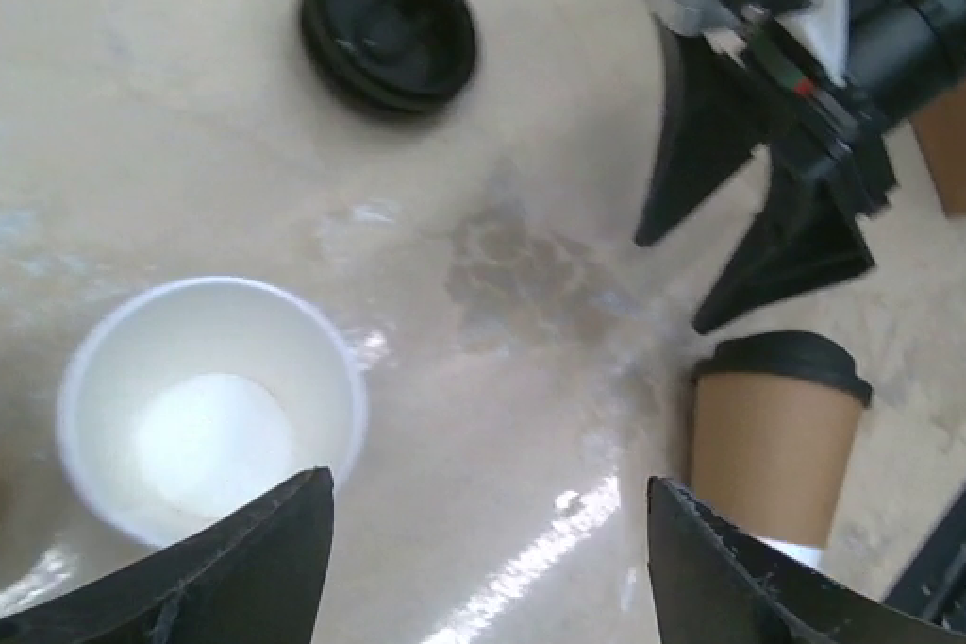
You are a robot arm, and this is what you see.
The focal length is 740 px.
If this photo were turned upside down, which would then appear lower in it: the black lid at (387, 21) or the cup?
The black lid
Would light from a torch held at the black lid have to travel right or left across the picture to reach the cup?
Left
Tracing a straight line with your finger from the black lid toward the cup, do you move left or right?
Left
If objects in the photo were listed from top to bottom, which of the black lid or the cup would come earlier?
The black lid
